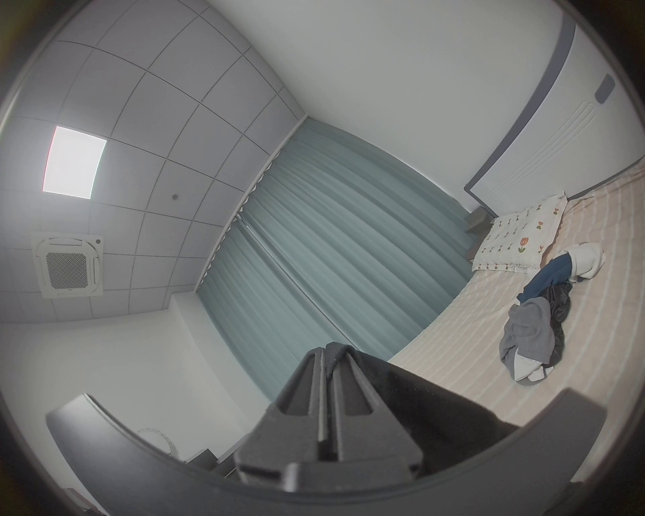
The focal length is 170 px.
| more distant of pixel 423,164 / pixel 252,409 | Pixel 252,409. |
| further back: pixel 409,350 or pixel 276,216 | Pixel 276,216. |
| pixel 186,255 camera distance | 2.14 metres. |
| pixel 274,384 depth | 2.02 metres. |
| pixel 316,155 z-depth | 1.88 metres. |
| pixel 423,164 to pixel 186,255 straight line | 3.07 metres. |
